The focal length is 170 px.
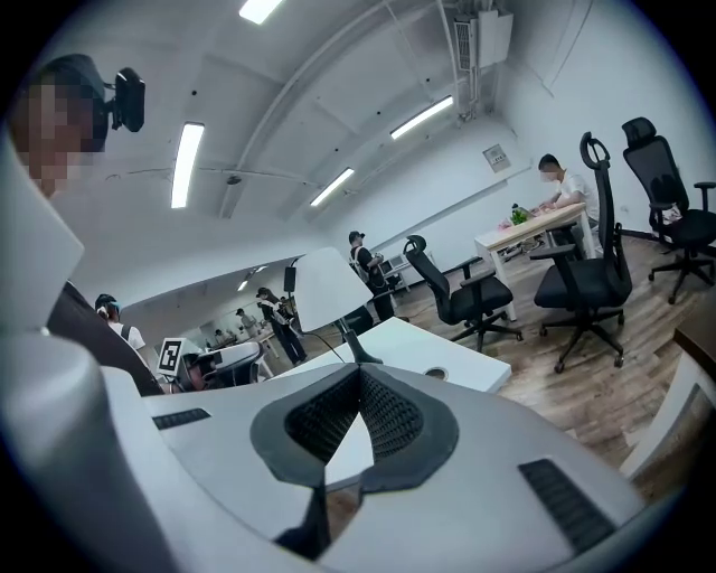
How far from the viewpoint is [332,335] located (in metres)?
3.935

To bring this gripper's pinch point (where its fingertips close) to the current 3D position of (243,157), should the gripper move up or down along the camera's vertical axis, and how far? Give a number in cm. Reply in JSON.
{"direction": "up", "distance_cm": 198.3}

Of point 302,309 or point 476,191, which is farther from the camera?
point 476,191

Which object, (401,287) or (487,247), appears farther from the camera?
(401,287)

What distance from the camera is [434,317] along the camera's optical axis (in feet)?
7.539

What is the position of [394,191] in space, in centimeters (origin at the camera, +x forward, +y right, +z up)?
(393.7, 88.1, 221.8)

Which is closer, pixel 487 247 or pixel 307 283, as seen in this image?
pixel 307 283

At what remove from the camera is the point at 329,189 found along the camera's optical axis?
10.699 ft

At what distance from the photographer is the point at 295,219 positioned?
467.5 centimetres

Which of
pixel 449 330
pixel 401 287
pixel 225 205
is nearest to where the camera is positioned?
pixel 449 330

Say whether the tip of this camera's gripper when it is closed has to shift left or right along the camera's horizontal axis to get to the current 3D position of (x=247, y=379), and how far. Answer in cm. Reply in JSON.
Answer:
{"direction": "left", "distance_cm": 18.4}

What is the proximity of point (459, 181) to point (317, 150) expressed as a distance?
3070mm

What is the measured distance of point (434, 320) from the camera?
2.199 metres

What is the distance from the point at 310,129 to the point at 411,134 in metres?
2.229

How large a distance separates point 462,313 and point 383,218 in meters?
3.674

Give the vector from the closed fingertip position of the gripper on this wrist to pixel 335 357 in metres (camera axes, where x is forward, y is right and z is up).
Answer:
(0.585, -0.097, -0.281)

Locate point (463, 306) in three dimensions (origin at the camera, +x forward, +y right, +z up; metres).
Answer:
(1.184, 0.807, -0.199)

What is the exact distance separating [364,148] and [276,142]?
1673 mm

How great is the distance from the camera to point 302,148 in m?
2.572

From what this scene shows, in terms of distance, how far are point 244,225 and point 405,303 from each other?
13.405 ft

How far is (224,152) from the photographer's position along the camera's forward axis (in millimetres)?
1820

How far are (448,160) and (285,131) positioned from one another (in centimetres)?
333.0

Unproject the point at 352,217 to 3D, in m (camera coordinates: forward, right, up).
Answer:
(4.714, -0.180, 1.804)

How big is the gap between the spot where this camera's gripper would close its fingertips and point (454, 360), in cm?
35.2

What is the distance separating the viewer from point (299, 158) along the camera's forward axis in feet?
9.123

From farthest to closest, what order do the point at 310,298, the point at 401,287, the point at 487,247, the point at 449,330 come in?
the point at 401,287 → the point at 449,330 → the point at 487,247 → the point at 310,298

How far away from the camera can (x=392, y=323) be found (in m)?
0.767
